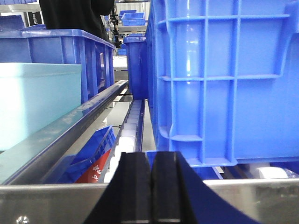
From the camera, how far is the steel rail at pixel [47, 203]? I need it in mm. No need to be exact. Number only. 181
I'm trying to figure out how much farther back the point at [43, 141] is than the point at [251, 18]. Any idea? I need it in mm. No need to be exact. Number only. 69
How much farther off is the point at [203, 151] than the point at [169, 193]? I need it in mm. No need to be exact. Number only. 157
